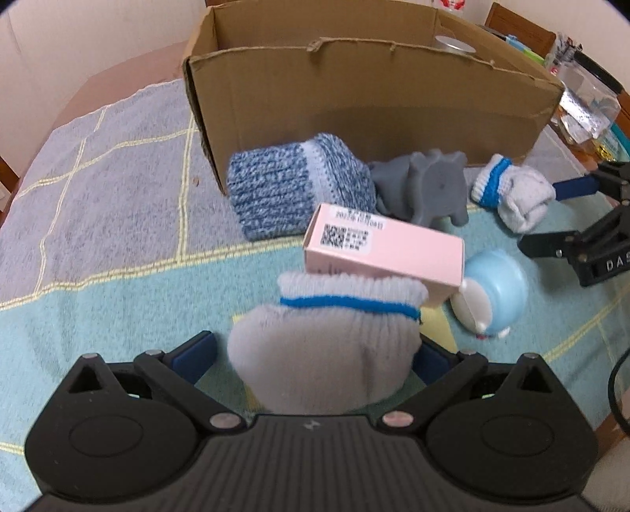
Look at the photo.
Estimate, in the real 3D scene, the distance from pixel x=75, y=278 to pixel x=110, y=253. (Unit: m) Best guess: 0.036 m.
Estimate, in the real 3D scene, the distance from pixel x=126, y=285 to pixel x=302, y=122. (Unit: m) Best guess: 0.152 m.
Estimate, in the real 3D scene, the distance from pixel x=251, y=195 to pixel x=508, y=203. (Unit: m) Best guess: 0.176 m.
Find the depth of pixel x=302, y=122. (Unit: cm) About 15.6 cm from the camera.
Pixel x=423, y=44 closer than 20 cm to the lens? No.
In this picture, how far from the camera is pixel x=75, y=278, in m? Maybe 0.166 m.
